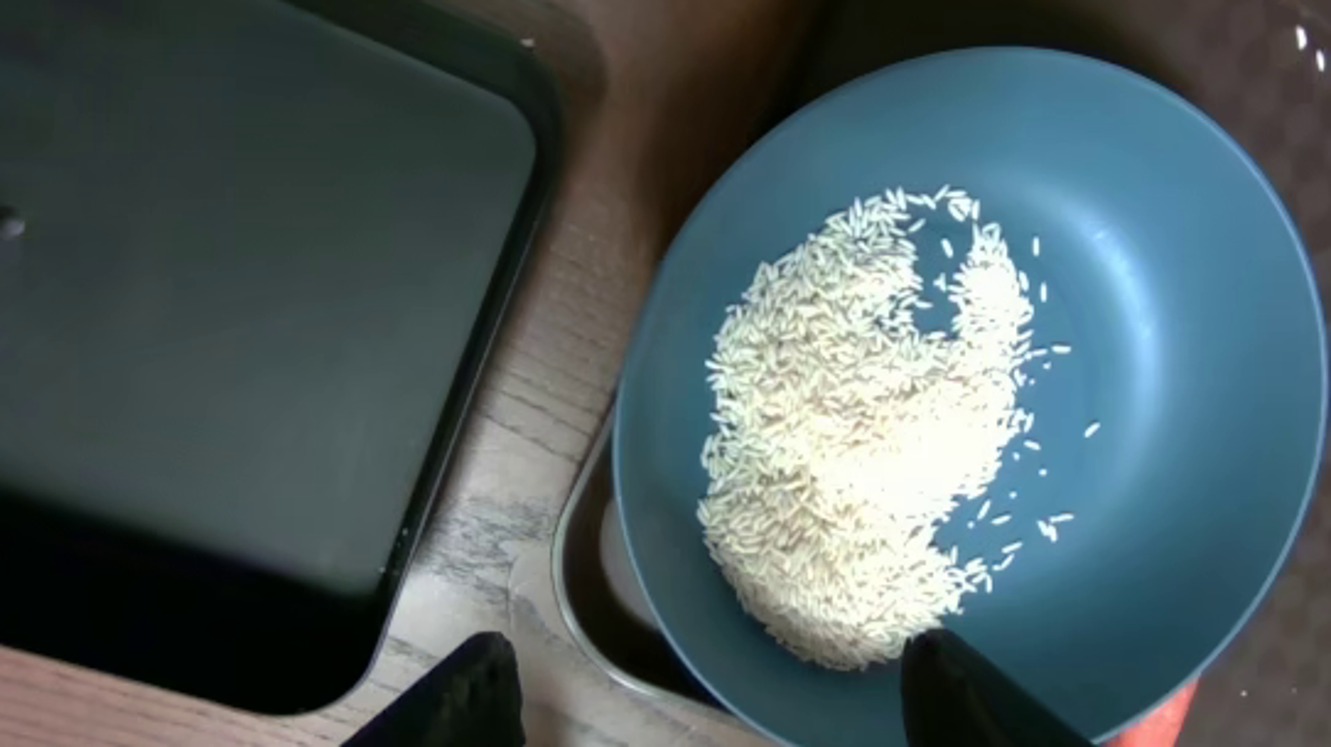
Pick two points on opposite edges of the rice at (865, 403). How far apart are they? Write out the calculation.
Actual size ~ 15.1 cm
Edge pixels: (848, 668), (880, 195)
Size in the image = sqrt((880 - 848)**2 + (668 - 195)**2) = 474 px
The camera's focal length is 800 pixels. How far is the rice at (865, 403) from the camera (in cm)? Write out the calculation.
Depth = focal length * actual size / size in the image = 800 * 15.1 / 474 = 25.5 cm
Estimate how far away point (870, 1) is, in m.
0.235
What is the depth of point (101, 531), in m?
0.232
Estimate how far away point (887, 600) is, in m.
0.261
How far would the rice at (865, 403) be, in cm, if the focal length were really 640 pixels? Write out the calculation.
Depth = focal length * actual size / size in the image = 640 * 15.1 / 474 = 20.4 cm
